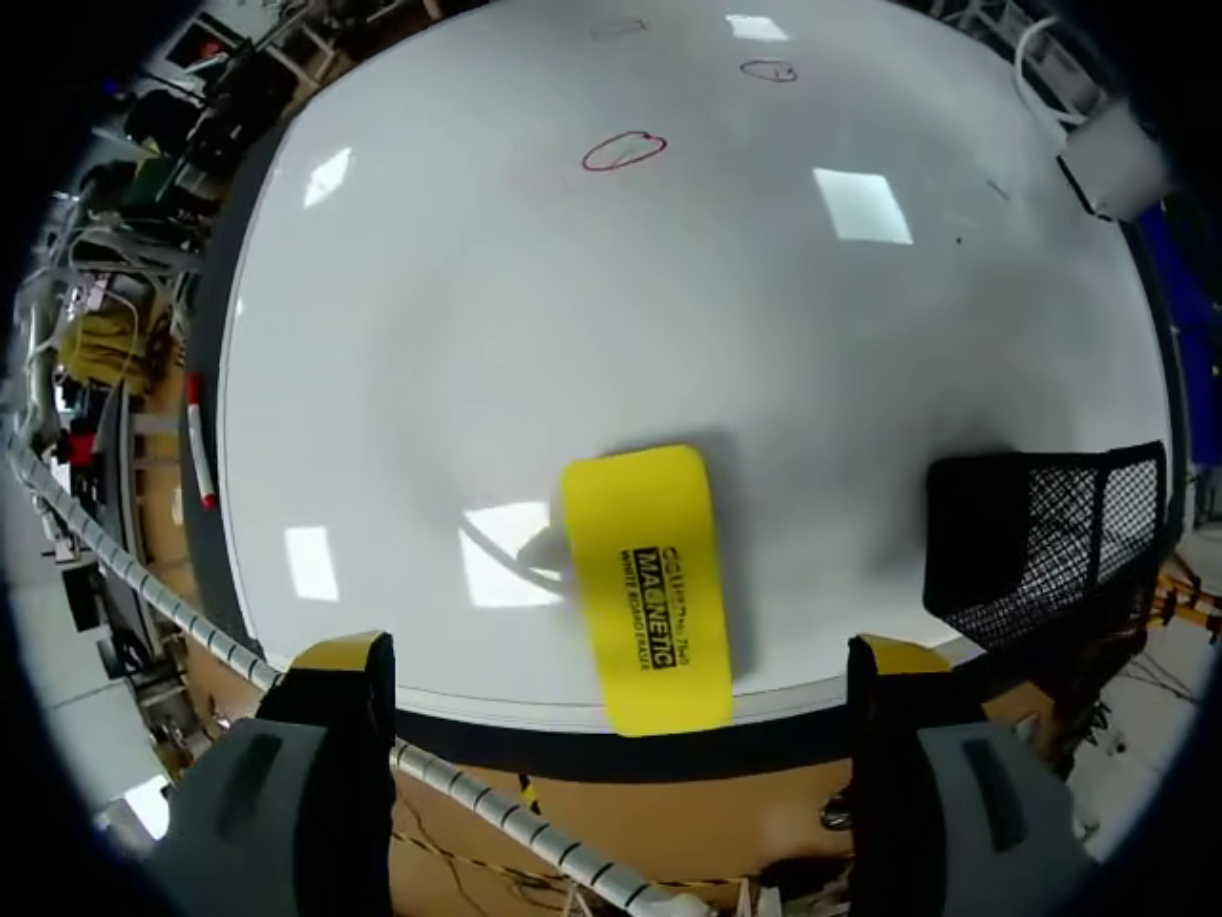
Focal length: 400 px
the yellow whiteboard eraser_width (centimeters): 4.8
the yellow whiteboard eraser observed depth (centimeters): 13.1
